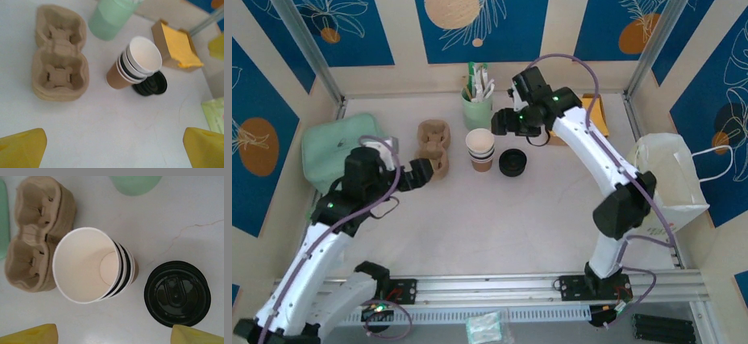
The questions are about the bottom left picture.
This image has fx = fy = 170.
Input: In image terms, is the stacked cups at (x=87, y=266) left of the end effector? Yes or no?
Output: yes
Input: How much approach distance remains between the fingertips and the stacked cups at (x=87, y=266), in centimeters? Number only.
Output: 16.9
